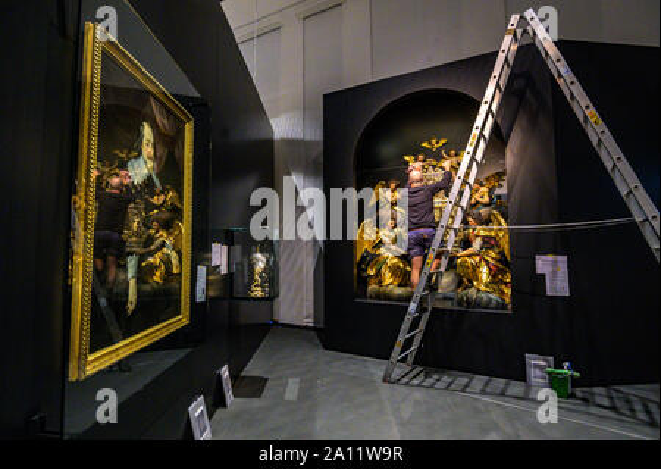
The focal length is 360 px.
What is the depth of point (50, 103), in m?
1.615
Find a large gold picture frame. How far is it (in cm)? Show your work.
Location: (87, 208)
Opposite edges: (110, 363), (119, 46)
Size in pixels = √((119 - 110)² + (363 - 46)²) = 317 px
True size ≈ 151.5 cm
Depth = focal length × true size / size in pixels = 360 × 151.5 / 317 = 172.1 cm
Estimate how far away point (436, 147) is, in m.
4.932
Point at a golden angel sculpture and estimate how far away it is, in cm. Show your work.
Location: (485, 262)
Opposite edges: (483, 308), (486, 209)
Size in pixels = √((486 - 483)² + (308 - 209)²) = 99 px
True size ≈ 118.4 cm
Depth = focal length × true size / size in pixels = 360 × 118.4 / 99 = 430.5 cm
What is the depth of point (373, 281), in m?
4.960
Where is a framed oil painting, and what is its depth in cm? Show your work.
Location: (128, 210)
Opposite edges: (122, 357), (128, 52)
Size in pixels = √((128 - 122)² + (357 - 52)²) = 305 px
True size ≈ 166.9 cm
Depth = focal length × true size / size in pixels = 360 × 166.9 / 305 = 197.0 cm
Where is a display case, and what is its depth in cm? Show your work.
Location: (253, 266)
Opposite edges: (243, 228), (262, 299)
Size in pixels = √((262 - 243)² + (299 - 228)²) = 73 px
True size ≈ 93.5 cm
Depth = focal length × true size / size in pixels = 360 × 93.5 / 73 = 461.1 cm
